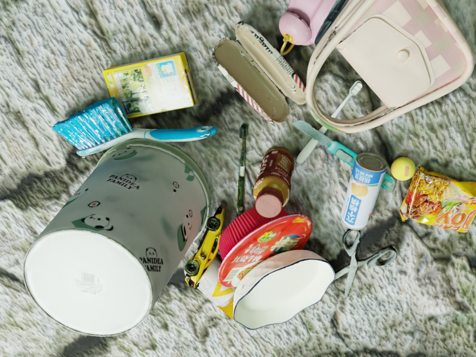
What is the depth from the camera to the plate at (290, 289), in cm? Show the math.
Opposite edges: (234, 319), (327, 261)
Actual size across the view ~ 20.6 cm
Size in pixels = sqrt((327 - 234)**2 + (319 - 261)**2) = 110 px
Focal length ~ 450 px
Distance from the camera = focal length * actual size / size in pixels = 450 * 20.6 / 110 = 84.3 cm
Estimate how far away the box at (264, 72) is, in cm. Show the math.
Opposite edges: (235, 24), (303, 104)
Actual size across the view ~ 16.4 cm
Size in pixels = sqrt((303 - 235)**2 + (104 - 24)**2) = 105 px
Distance from the camera = focal length * actual size / size in pixels = 450 * 16.4 / 105 = 70.3 cm
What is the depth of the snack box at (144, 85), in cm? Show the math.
Opposite edges: (109, 95), (191, 77)
Actual size across the view ~ 14.0 cm
Size in pixels = sqrt((191 - 109)**2 + (95 - 77)**2) = 84 px
Distance from the camera = focal length * actual size / size in pixels = 450 * 14.0 / 84 = 75.0 cm
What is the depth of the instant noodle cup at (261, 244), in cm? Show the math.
Opposite edges: (218, 276), (311, 222)
Actual size across the view ~ 19.2 cm
Size in pixels = sqrt((311 - 218)**2 + (276 - 222)**2) = 108 px
Distance from the camera = focal length * actual size / size in pixels = 450 * 19.2 / 108 = 80.0 cm
